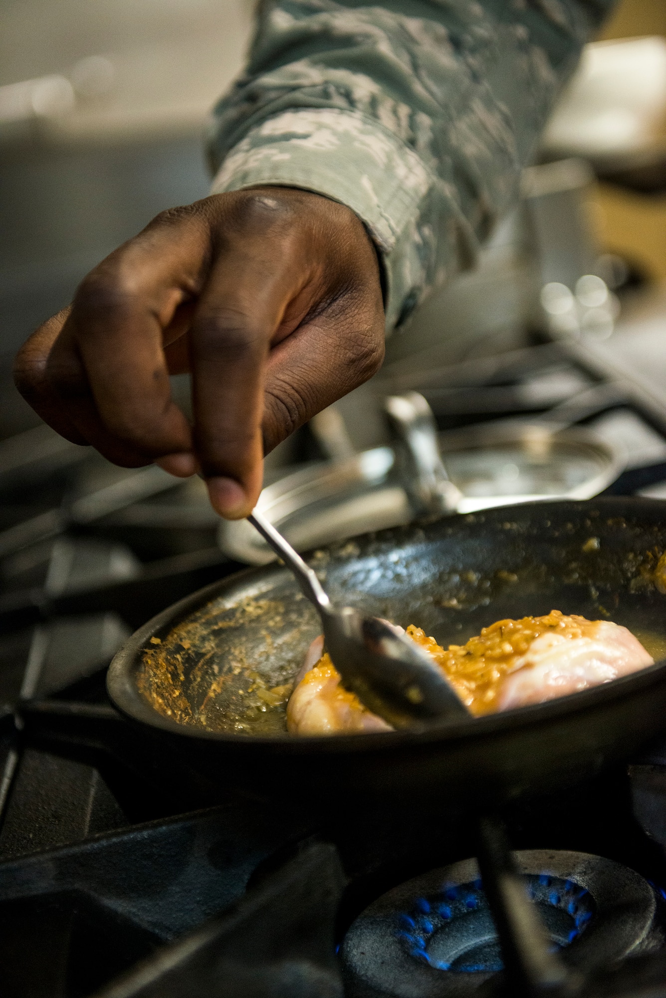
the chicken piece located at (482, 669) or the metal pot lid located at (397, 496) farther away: The metal pot lid.
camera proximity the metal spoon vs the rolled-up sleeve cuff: The metal spoon.
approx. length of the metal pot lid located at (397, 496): 262 millimetres.
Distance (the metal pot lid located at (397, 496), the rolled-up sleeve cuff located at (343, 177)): 313 millimetres.
